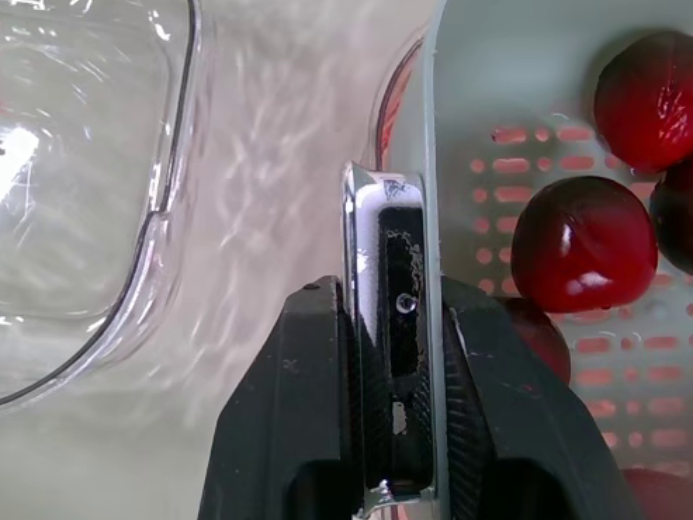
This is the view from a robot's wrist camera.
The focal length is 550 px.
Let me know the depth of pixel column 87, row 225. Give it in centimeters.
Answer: The camera is 18.2 cm from pixel column 87, row 225.
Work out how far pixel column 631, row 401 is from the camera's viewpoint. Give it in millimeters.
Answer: I'd say 150 mm.
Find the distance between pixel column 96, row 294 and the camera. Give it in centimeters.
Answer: Somewhere near 18.0 cm.
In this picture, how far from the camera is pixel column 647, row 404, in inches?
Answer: Approximately 5.9 in.
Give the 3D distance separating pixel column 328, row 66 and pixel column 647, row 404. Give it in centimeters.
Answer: Best guess: 14.4 cm.
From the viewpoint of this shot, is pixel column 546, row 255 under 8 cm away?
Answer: no
